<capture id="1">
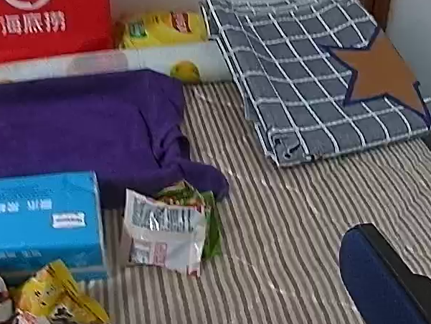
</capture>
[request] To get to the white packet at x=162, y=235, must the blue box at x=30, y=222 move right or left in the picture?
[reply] right
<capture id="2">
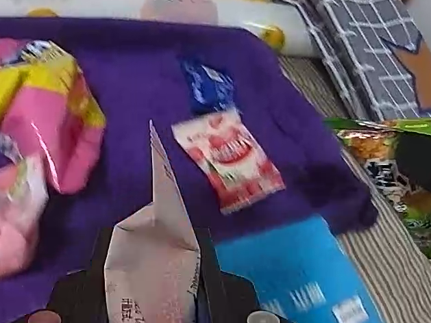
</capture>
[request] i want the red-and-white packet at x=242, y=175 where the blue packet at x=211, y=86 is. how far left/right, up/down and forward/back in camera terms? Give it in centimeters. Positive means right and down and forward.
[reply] (-1.4, -6.9, 5.5)
